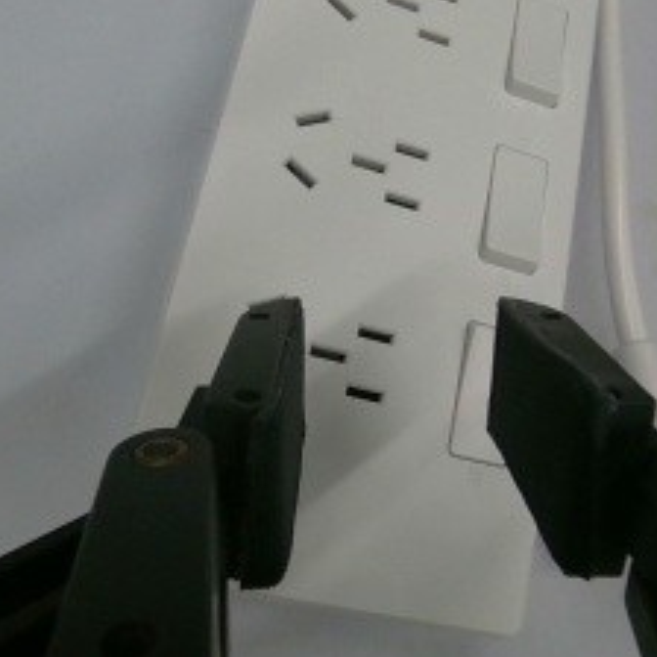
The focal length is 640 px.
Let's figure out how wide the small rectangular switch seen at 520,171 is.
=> 1.3 centimetres, roughly.
